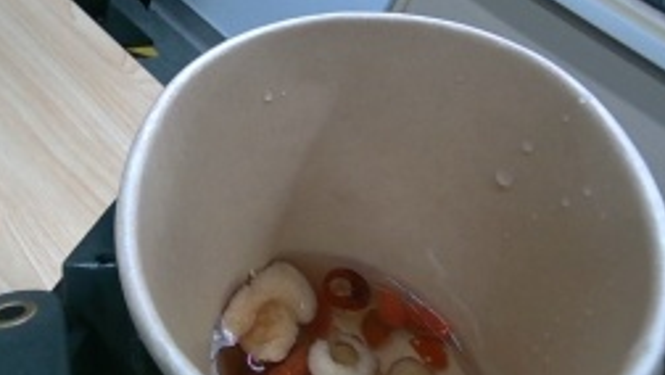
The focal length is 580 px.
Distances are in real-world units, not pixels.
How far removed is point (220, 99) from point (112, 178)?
0.300m

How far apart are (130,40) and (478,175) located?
1.689m

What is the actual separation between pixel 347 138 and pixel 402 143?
0.036ft

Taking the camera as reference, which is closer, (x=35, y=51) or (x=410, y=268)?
(x=410, y=268)

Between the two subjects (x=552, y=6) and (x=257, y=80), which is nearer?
(x=257, y=80)

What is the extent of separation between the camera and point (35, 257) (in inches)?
11.63

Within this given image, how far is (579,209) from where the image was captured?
0.285ft

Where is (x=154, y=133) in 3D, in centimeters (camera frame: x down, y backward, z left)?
(-0.7, -7.6, 2.4)

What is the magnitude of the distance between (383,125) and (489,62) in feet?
0.081

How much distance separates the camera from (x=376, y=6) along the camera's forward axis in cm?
146.7

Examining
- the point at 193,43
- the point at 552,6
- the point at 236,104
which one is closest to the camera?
the point at 236,104

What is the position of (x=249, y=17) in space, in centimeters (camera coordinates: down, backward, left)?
(-50.3, -166.5, 24.5)

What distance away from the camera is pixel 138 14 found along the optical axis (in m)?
1.744

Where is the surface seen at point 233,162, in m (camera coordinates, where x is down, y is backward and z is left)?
(-0.004, -0.097, 0.017)

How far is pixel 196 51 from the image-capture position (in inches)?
68.30

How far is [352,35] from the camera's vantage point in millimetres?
95

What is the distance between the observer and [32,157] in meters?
0.345

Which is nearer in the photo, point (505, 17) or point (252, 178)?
point (252, 178)

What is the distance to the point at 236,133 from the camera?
9.4 centimetres

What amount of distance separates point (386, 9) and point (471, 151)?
1434 millimetres

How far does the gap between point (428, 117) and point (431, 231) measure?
2.8 cm

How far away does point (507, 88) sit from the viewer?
0.093 m

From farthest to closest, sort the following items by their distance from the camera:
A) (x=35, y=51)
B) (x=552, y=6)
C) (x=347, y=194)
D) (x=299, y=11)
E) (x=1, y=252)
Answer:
(x=299, y=11)
(x=552, y=6)
(x=35, y=51)
(x=1, y=252)
(x=347, y=194)
